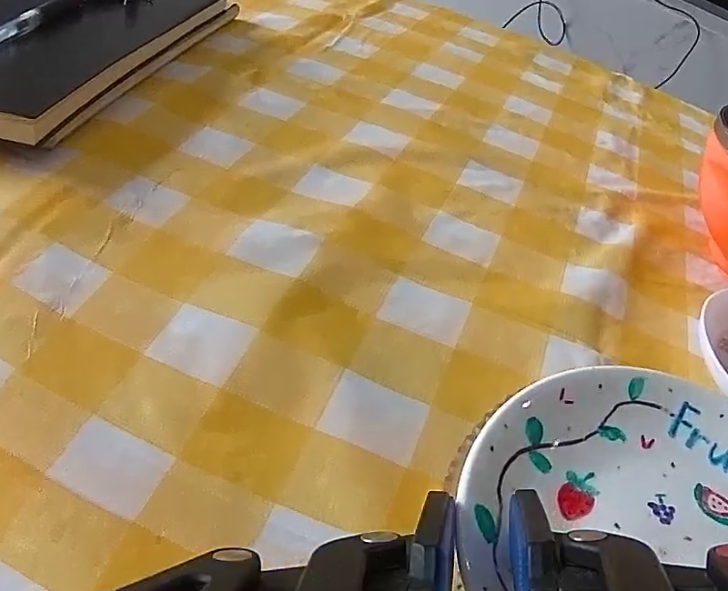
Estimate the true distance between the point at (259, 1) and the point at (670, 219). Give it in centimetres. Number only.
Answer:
34.4
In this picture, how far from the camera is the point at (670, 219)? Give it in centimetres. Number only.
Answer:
35.9
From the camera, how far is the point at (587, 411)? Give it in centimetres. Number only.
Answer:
19.3
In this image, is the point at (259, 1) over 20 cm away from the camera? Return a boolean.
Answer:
True
